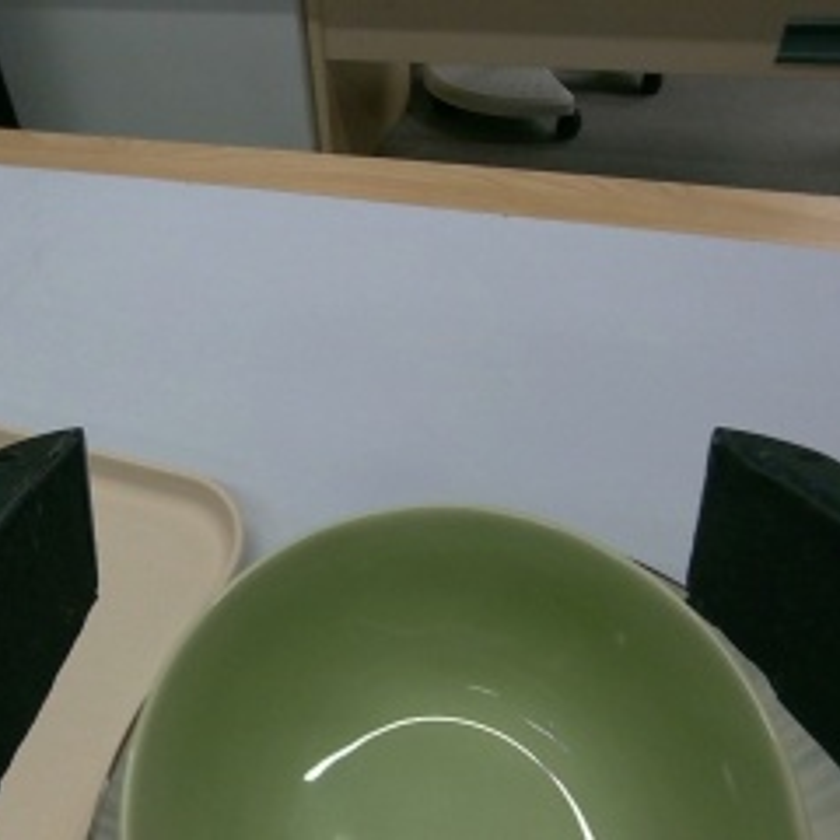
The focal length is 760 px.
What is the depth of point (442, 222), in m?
0.410
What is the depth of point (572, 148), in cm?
164.5
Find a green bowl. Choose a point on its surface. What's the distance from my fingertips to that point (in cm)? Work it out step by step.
Where the fingertips would meet: pixel (383, 478), depth ~ 11.2 cm
Green bowl: pixel (460, 684), depth ~ 20.1 cm
Forward = object depth - fingertip depth = 20.1 - 11.2 = 8.9 cm
Right of the fingertips ~ 2.8 cm
Down from the fingertips ~ 6.1 cm
Distance = sqrt(forward**2 + right**2 + down**2) = sqrt(8.9**2 + 2.8**2 + 6.1**2) = 11.1 cm
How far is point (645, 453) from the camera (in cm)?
27.7
